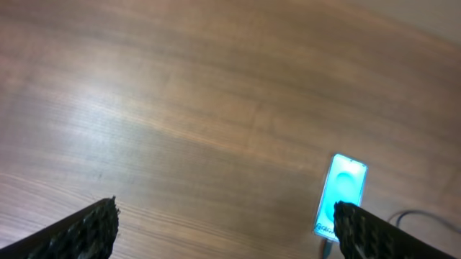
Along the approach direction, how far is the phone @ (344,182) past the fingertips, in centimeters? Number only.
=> 26.4
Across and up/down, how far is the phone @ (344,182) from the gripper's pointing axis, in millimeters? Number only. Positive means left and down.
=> (-205, 196)
